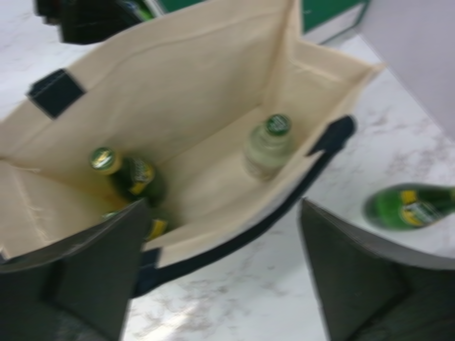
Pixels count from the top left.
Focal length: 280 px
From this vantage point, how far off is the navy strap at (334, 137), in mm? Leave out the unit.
217
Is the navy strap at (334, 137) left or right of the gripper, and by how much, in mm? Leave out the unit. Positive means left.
-87
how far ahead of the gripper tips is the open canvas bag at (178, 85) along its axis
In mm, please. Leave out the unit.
208
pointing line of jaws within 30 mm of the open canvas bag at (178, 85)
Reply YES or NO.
NO
